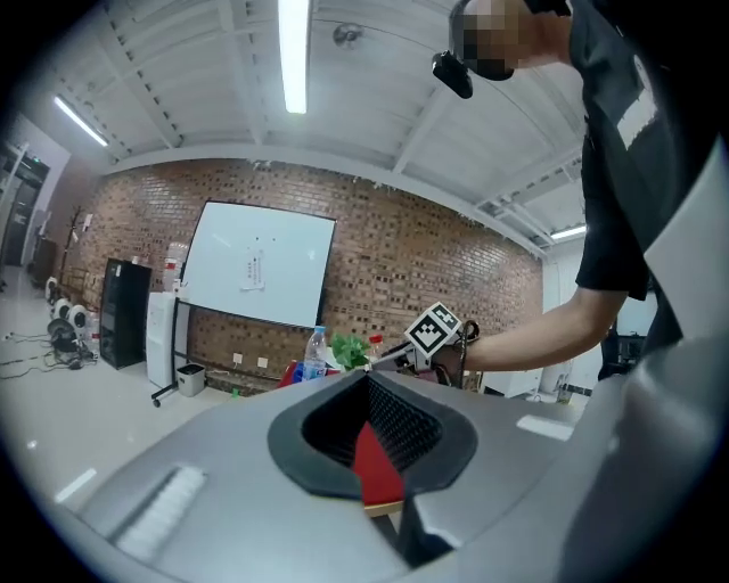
- camera-to-point <280, 189> distance: 5 feet
- straight-line distance point <436, 159> to point <248, 155>: 7 feet
- Euclidean point <344, 233>–point <280, 189>: 3 feet
- camera depth of point <436, 159>: 6 feet
- point <338, 174> camera distance: 6 feet
- dist point <358, 323> to point <338, 174>: 5 feet
